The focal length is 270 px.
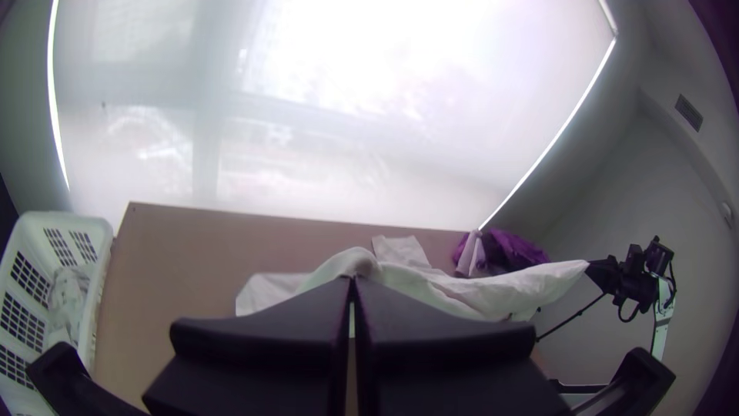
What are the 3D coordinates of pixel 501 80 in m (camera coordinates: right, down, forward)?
(0.492, -0.433, 0.686)

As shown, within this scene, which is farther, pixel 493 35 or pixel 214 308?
pixel 493 35

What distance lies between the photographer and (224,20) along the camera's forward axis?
1.336 ft

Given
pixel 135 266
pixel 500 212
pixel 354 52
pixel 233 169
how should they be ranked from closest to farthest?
pixel 135 266
pixel 354 52
pixel 233 169
pixel 500 212

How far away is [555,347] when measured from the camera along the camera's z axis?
4.816 feet

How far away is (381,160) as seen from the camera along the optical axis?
80.3cm

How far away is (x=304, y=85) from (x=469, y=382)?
651 millimetres

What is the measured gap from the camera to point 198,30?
40.2cm

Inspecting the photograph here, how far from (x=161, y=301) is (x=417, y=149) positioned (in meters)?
0.80

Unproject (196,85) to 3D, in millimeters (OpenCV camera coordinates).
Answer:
(-357, -295, 489)

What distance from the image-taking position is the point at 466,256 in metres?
0.79

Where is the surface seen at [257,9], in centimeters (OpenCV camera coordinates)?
(-19.7, -43.1, 41.5)

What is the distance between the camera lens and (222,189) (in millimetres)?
713

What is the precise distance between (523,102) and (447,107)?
360 millimetres

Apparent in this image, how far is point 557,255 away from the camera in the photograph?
5.160 ft

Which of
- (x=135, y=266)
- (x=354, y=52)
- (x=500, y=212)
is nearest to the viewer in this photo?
(x=135, y=266)

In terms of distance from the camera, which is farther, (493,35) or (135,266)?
(493,35)

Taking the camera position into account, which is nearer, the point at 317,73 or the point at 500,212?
the point at 317,73

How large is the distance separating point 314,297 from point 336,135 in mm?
671

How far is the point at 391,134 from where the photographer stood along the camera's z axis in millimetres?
744

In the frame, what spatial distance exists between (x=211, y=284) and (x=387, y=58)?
2.145 ft

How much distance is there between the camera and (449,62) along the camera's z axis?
0.62 m

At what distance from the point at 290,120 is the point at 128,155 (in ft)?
1.57
